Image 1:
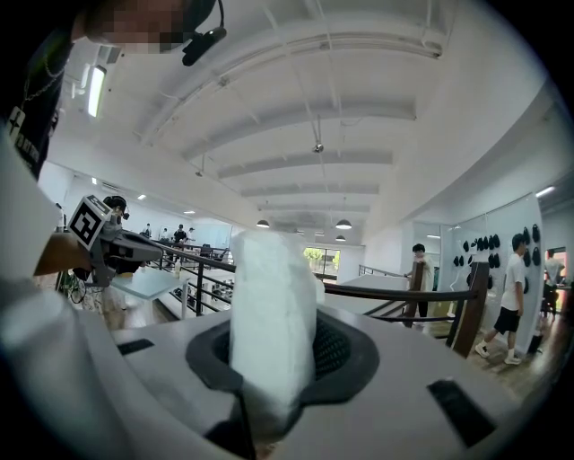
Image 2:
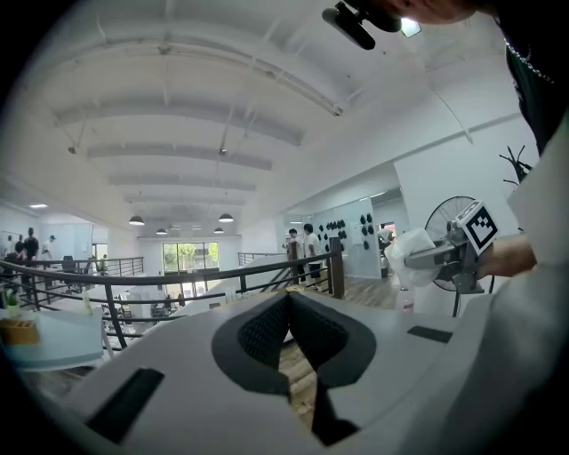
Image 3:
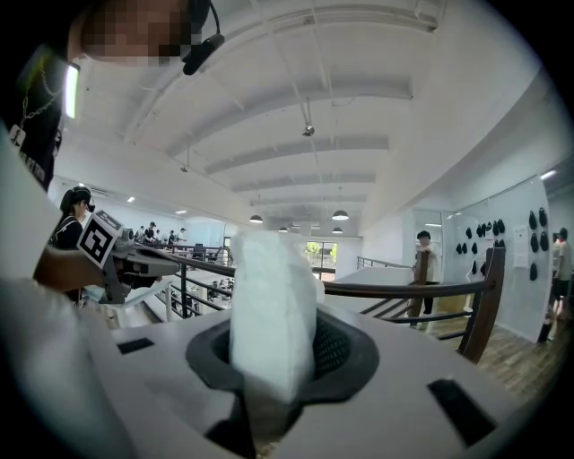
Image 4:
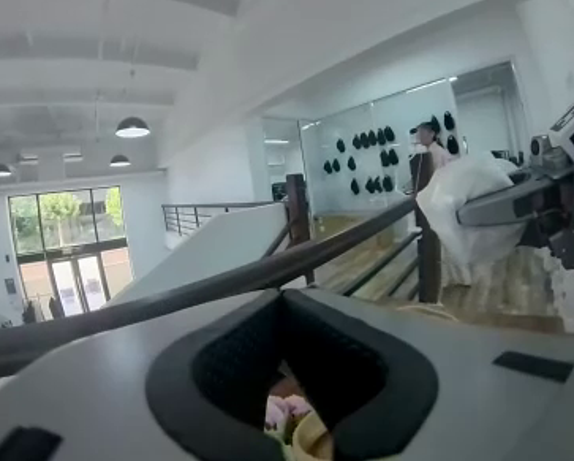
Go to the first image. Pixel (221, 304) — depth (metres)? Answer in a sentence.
It's roughly 5.06 meters from the lens.

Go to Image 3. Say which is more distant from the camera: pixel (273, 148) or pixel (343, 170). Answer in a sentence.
My answer is pixel (343, 170).

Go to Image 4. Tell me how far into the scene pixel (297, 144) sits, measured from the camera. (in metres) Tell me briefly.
4.25 meters.

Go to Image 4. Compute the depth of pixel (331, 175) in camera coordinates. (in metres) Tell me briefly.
4.33 meters.

